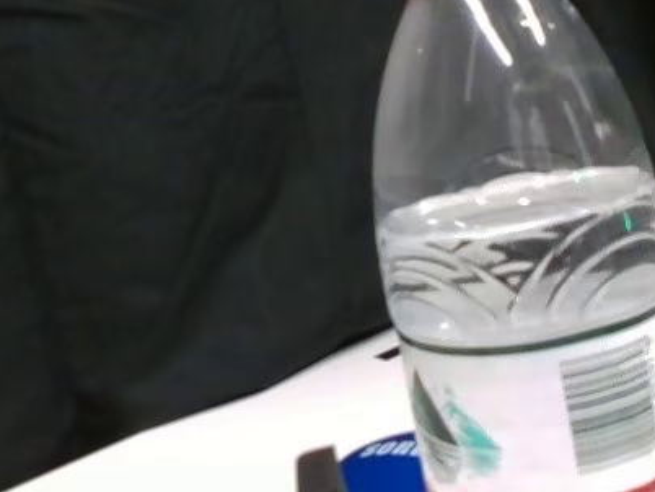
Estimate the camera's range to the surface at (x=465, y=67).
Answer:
20.6 centimeters
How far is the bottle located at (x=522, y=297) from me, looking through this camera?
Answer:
20.3 centimeters
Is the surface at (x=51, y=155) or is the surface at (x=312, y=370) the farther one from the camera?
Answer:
the surface at (x=312, y=370)
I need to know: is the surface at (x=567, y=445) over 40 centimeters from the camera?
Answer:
no
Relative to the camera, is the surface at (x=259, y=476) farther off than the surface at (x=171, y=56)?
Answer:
no
